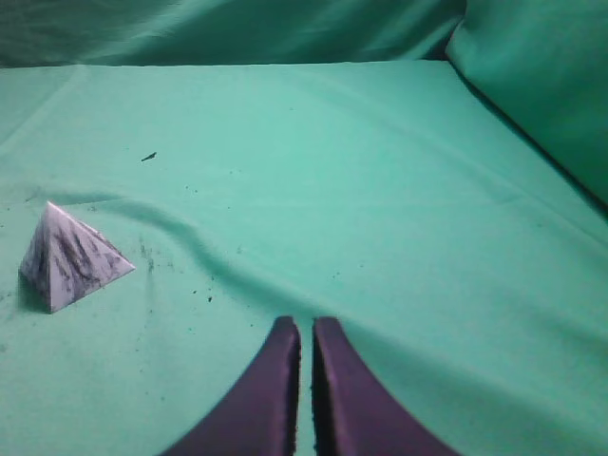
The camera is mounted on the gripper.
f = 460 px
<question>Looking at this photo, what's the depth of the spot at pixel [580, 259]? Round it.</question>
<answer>12 inches or so.</answer>
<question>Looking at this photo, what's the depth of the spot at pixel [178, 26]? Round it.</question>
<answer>25 inches or so.</answer>
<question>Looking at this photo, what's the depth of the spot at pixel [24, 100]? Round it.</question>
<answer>22 inches or so.</answer>
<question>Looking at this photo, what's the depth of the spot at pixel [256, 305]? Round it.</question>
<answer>12 inches or so.</answer>
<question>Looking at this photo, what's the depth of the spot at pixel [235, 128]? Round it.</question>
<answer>19 inches or so.</answer>
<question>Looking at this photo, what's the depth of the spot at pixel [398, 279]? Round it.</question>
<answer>12 inches or so.</answer>
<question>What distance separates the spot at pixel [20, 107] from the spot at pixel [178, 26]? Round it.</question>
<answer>About 9 inches, straight-line.</answer>
